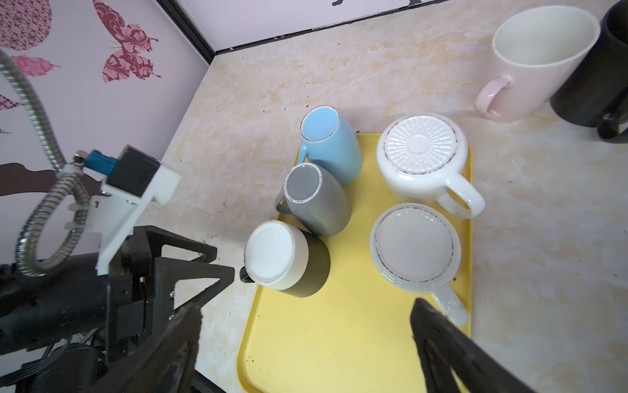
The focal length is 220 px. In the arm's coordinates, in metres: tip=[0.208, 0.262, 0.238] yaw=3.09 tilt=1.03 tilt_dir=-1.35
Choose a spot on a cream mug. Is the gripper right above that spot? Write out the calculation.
Cream mug: at (422, 153)
Going straight down, the gripper lands at: (377, 314)
Error right in the picture ≈ 0.085 m
Error up in the picture ≈ 0.145 m
Picture right, in the arm's axes = (cos(yaw), sin(yaw)) = (cos(3.09), sin(3.09)) = (-0.999, 0.052)
Picture up, in the arm's axes = (-sin(yaw), cos(yaw)) = (-0.052, -0.999)
Move = error right * picture right + error up * picture up = 0.085 * (-0.999, 0.052) + 0.145 * (-0.052, -0.999) = (-0.092, -0.140) m
Target = tip + move = (0.208, 0.262) + (-0.092, -0.140) = (0.116, 0.122) m
Distance to move = sqrt((-0.092)^2 + (-0.140)^2) = 0.168 m
Lined up (within 0.02 m)? 0.168 >= 0.02, so no
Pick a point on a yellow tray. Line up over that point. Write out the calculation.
Yellow tray: at (330, 341)
Going straight down, the gripper lands at: (377, 314)
Error right in the picture ≈ -0.065 m
Error up in the picture ≈ -0.028 m
Picture right, in the arm's axes = (cos(yaw), sin(yaw)) = (cos(3.09), sin(3.09)) = (-0.999, 0.052)
Picture up, in the arm's axes = (-sin(yaw), cos(yaw)) = (-0.052, -0.999)
Move = error right * picture right + error up * picture up = -0.065 * (-0.999, 0.052) + (-0.028) * (-0.052, -0.999) = (0.066, 0.025) m
Target = tip + move = (0.208, 0.262) + (0.066, 0.025) = (0.274, 0.287) m
Distance to move = sqrt(0.066^2 + 0.025^2) = 0.071 m
Lined up before the move (within 0.02 m)? 0.071 >= 0.02, so no
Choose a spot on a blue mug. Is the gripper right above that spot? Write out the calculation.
Blue mug: at (330, 148)
Going straight down, the gripper lands at: (377, 314)
Error right in the picture ≈ -0.017 m
Error up in the picture ≈ 0.178 m
Picture right, in the arm's axes = (cos(yaw), sin(yaw)) = (cos(3.09), sin(3.09)) = (-0.999, 0.052)
Picture up, in the arm's axes = (-sin(yaw), cos(yaw)) = (-0.052, -0.999)
Move = error right * picture right + error up * picture up = -0.017 * (-0.999, 0.052) + 0.178 * (-0.052, -0.999) = (0.008, -0.179) m
Target = tip + move = (0.208, 0.262) + (0.008, -0.179) = (0.216, 0.083) m
Distance to move = sqrt(0.008^2 + (-0.179)^2) = 0.179 m
Lined up (within 0.02 m)? 0.179 >= 0.02, so no
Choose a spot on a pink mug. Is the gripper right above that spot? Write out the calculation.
Pink mug: at (544, 41)
Going straight down, the gripper lands at: (377, 314)
Error right in the picture ≈ 0.243 m
Error up in the picture ≈ 0.258 m
Picture right, in the arm's axes = (cos(yaw), sin(yaw)) = (cos(3.09), sin(3.09)) = (-0.999, 0.052)
Picture up, in the arm's axes = (-sin(yaw), cos(yaw)) = (-0.052, -0.999)
Move = error right * picture right + error up * picture up = 0.243 * (-0.999, 0.052) + 0.258 * (-0.052, -0.999) = (-0.256, -0.245) m
Target = tip + move = (0.208, 0.262) + (-0.256, -0.245) = (-0.048, 0.017) m
Distance to move = sqrt((-0.256)^2 + (-0.245)^2) = 0.354 m
Lined up (within 0.02 m)? 0.354 >= 0.02, so no
